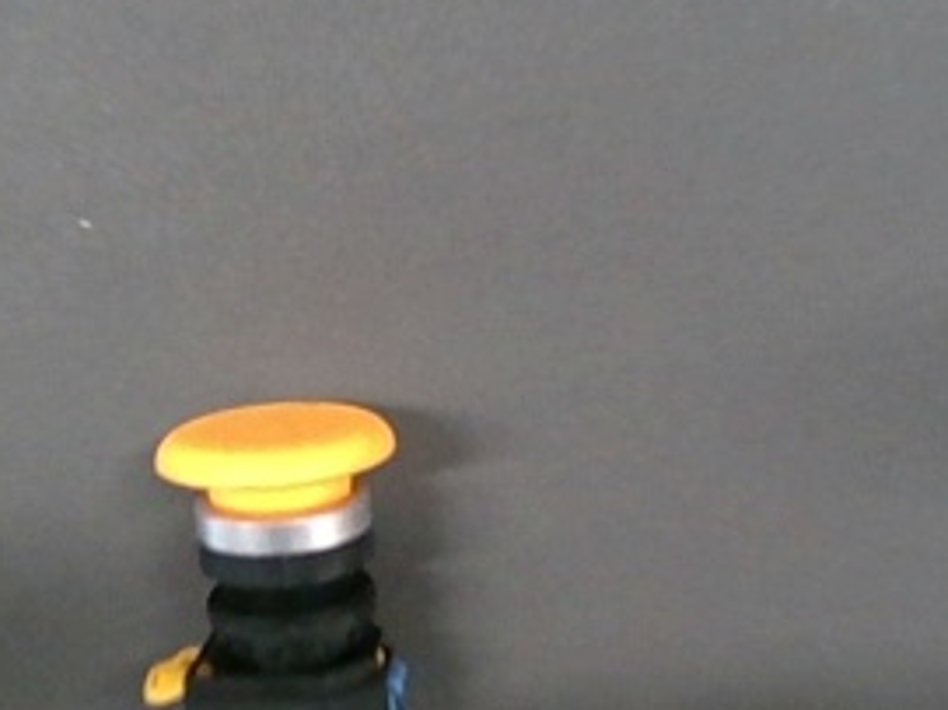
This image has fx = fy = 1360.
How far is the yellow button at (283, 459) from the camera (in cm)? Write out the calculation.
Physical size ~ 3.7 cm
Opposite edges: (155, 459), (386, 459)
Apparent size = 386 - 155 = 231 px
Distance from the camera = focal length * physical size / apparent size = 1360 * 3.7 / 231 = 21.8 cm
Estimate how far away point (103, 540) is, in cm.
25.2
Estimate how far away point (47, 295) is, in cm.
24.3
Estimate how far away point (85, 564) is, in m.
0.253
